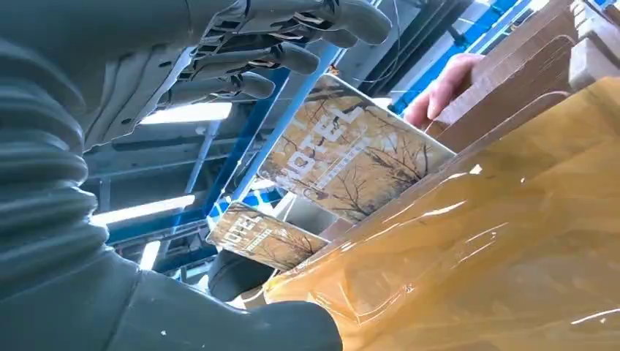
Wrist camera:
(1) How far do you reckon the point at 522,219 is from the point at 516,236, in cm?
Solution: 0.5 centimeters.
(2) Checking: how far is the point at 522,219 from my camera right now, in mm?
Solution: 76 millimeters.
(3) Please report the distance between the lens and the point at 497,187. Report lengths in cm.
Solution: 7.9 centimeters.
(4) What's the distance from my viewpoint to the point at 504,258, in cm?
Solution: 8.0 centimeters.
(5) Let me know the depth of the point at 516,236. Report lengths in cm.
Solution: 7.8 centimeters.
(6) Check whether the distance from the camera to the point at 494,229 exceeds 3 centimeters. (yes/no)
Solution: Yes.
